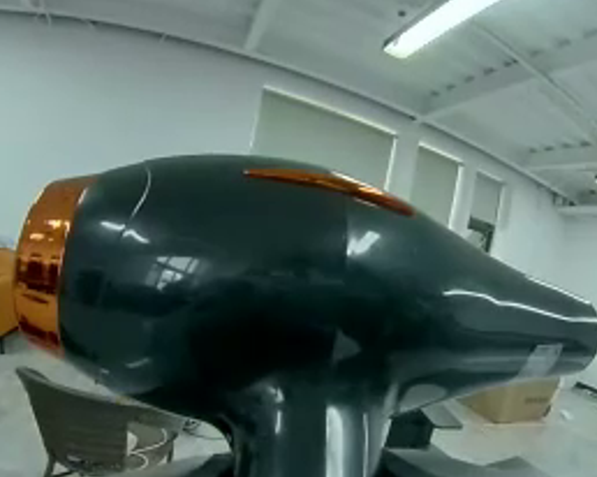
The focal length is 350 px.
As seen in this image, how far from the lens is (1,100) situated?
2207 mm

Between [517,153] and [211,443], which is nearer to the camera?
[211,443]

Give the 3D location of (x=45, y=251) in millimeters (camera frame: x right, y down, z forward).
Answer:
(-63, 2, 76)

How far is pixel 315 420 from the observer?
71 mm

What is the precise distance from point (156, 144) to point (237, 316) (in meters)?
2.986

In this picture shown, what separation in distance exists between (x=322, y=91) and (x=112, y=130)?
1.909 metres

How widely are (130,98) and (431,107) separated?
2719 millimetres

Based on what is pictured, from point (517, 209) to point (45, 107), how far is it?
5246 mm

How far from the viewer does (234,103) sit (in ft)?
9.718

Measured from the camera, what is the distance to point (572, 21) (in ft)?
5.694

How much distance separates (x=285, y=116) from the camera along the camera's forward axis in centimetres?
319.1

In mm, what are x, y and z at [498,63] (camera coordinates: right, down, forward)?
(1562, -1418, 2473)

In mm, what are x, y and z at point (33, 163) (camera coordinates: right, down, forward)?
(-2035, -640, 2339)

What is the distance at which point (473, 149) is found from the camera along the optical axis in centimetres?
399.2

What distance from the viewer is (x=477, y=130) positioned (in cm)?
364.2

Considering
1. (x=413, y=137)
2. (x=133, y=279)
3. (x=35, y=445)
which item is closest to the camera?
(x=133, y=279)

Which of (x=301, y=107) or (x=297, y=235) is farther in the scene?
(x=301, y=107)

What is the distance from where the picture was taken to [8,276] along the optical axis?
2056mm

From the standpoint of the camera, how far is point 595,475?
1.705 m

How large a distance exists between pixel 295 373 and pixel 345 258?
0.092 feet

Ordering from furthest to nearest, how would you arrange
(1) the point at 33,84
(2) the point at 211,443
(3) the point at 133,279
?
1. (1) the point at 33,84
2. (2) the point at 211,443
3. (3) the point at 133,279

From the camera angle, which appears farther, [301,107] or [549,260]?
[549,260]

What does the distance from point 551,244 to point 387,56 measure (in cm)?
378.7
